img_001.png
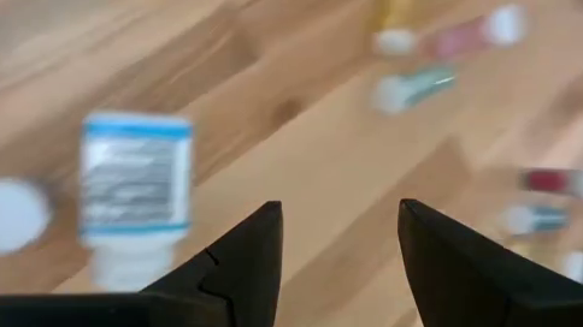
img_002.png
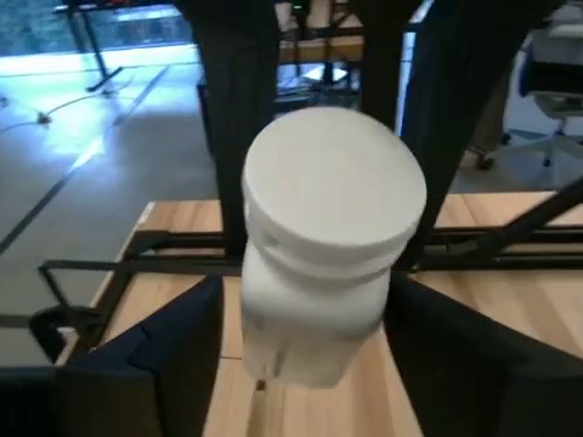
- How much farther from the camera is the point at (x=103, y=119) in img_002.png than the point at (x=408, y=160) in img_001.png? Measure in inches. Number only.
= 119.6
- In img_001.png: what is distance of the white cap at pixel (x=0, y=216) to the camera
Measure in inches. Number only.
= 5.7
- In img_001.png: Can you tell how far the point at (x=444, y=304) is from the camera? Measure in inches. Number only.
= 3.0
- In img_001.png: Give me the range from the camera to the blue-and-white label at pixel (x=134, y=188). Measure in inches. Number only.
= 7.3
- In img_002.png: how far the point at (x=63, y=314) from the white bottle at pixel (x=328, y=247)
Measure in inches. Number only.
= 20.9
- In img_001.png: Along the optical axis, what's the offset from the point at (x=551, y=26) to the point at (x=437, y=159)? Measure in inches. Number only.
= -2.3
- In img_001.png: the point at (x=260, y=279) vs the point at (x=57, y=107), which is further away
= point at (x=57, y=107)
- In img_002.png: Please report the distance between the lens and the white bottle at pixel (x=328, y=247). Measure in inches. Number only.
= 2.9
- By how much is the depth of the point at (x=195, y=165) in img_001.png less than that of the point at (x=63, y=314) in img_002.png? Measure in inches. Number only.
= 10.1
